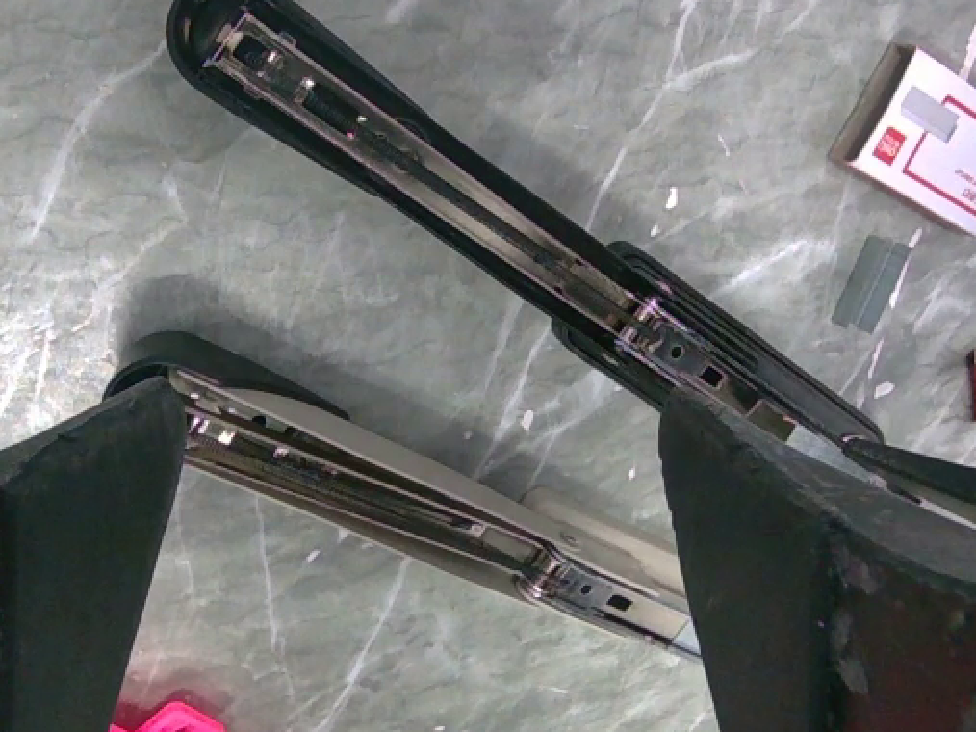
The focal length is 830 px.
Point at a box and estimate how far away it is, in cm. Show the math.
Position in the image: (932, 141)
Endpoints: (907, 199), (971, 85)
Size in pixels = sqrt((971 - 907)**2 + (199 - 85)**2) = 131 px
Real size ~ 3.9 cm
Depth = focal length * real size / size in pixels = 830 * 3.9 / 131 = 24.7 cm
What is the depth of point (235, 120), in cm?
20.8
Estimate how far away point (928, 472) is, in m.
0.231
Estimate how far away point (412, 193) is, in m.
0.209
